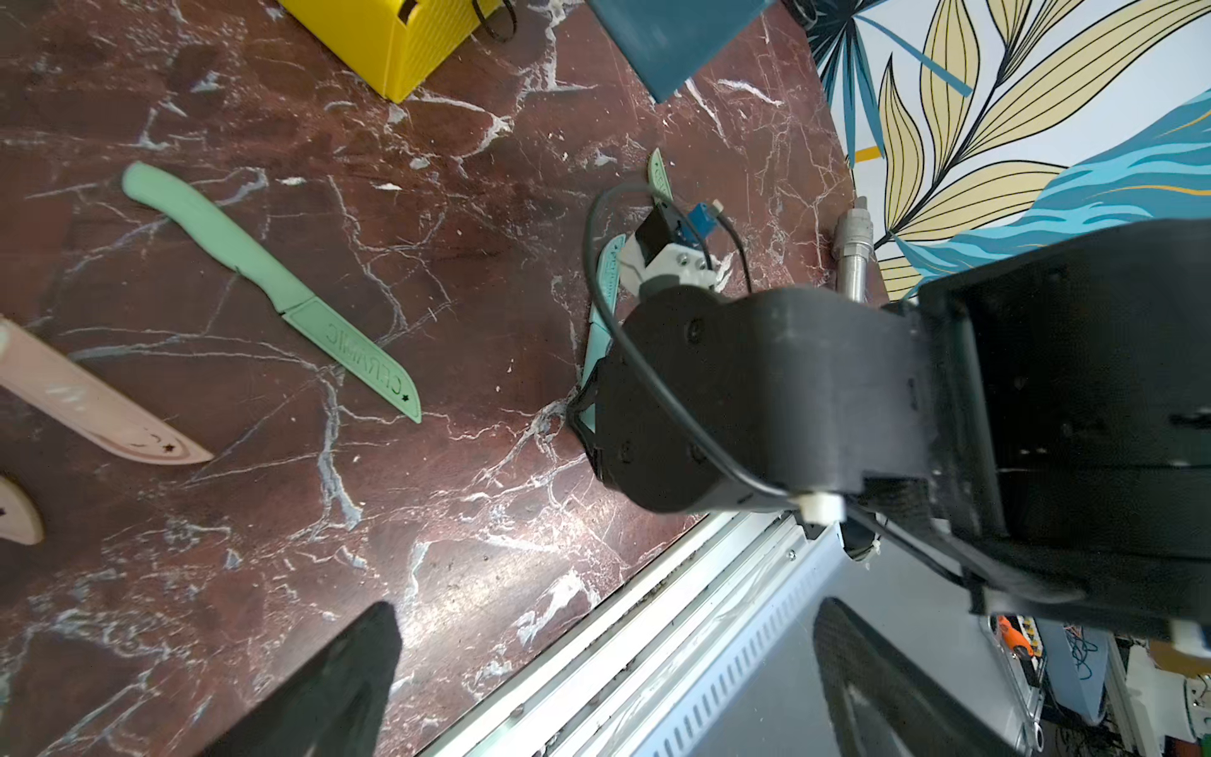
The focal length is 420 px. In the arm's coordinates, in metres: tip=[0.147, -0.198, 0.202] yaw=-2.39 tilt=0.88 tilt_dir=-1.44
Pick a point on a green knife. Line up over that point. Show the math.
Green knife: at (153, 187)
Going straight down, the gripper lands at: (420, 528)
Error right in the image ≈ -0.134 m
Error up in the image ≈ 0.155 m
Image right, in the arm's axes = (cos(yaw), sin(yaw)) = (cos(-2.39), sin(-2.39)) = (-0.731, -0.683)
Image up, in the arm's axes = (-sin(yaw), cos(yaw)) = (0.683, -0.731)
Move = error right * image right + error up * image up = -0.134 * (-0.731, -0.683) + 0.155 * (0.683, -0.731) = (0.204, -0.022) m
New position = tip + move = (0.147, -0.198) + (0.204, -0.022) = (0.351, -0.220) m
Distance to move = sqrt(0.204^2 + (-0.022)^2) = 0.205 m
Lined up before the move (within 0.02 m)? 0.205 >= 0.02, so no
